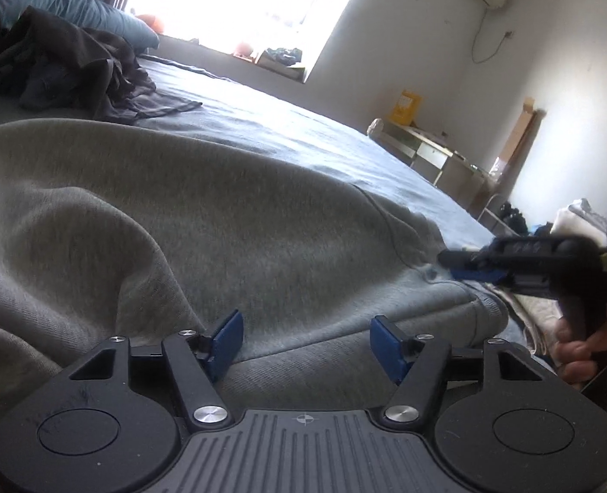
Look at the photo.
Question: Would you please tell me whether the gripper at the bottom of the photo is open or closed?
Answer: It is open.

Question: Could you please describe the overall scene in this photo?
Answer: A gripper with blue-tipped fingers is facing a piece of grey fabric spread on a bed with a light blue cover. Another similar black and blue device is on the right, with a person's hand next to it. Behind the bed are a bright window, pale walls and a desk with a yellow item on top.

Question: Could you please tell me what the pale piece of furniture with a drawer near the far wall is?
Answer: A desk.

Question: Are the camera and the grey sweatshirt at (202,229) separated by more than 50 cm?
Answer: No

